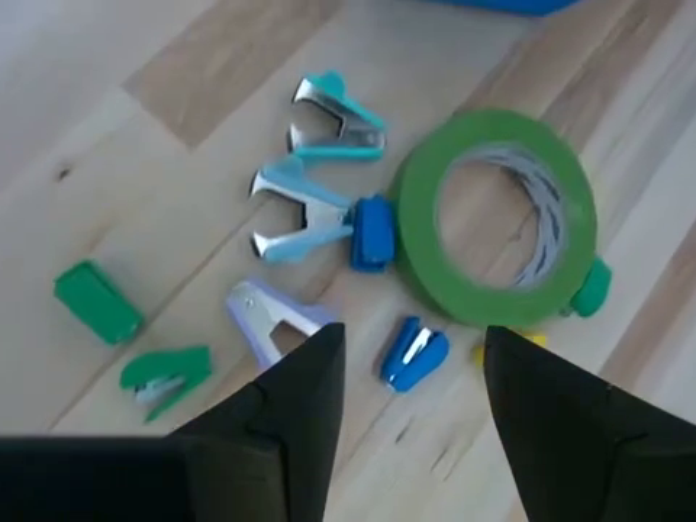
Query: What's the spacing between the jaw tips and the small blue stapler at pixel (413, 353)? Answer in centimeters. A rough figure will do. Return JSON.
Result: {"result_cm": 14}
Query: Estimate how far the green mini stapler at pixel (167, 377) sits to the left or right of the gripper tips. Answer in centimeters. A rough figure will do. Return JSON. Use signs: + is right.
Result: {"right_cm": -10}
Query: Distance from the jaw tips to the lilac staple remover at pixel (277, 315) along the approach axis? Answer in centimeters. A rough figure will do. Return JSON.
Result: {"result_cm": 11}
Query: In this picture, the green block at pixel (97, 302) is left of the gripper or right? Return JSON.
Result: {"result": "left"}
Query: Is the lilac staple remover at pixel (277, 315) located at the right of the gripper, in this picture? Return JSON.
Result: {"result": false}
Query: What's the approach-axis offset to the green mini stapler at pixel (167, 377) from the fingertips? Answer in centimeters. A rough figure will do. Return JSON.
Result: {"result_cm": 9}
